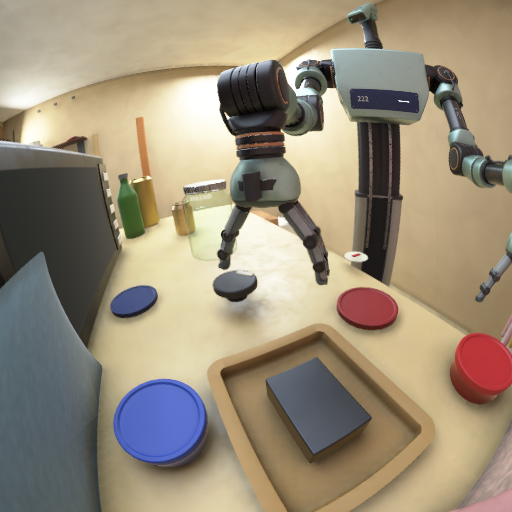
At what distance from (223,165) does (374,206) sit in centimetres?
260.0

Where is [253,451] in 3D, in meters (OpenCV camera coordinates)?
(-0.002, 0.160, 0.140)

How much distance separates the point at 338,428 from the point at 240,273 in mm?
243

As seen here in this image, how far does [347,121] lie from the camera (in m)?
1.824

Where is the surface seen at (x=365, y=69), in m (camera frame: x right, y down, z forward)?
(0.344, -0.585, 0.493)

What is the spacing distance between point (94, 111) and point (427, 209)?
376.5cm

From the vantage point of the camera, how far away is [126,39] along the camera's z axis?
4.025 feet

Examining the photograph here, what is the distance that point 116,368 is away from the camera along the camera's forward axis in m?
0.248

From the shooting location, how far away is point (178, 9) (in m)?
1.012

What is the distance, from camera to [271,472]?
13.3cm

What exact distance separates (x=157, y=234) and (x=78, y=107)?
291.0cm

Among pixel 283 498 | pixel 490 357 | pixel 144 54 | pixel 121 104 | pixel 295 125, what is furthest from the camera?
pixel 121 104

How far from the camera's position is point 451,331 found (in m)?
0.239

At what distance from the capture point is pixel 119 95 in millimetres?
2092

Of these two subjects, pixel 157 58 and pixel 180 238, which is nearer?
pixel 180 238

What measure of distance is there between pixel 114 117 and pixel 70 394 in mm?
3261

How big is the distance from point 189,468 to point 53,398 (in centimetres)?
13.3

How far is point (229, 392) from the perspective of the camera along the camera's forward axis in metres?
0.217

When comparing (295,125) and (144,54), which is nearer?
(295,125)

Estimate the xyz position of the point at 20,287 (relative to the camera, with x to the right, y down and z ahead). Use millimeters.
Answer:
(-204, 27, 122)

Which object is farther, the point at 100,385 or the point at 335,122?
the point at 335,122

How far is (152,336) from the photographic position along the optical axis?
1.018 feet

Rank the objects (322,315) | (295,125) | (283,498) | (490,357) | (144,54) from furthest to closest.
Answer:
(144,54)
(295,125)
(322,315)
(490,357)
(283,498)
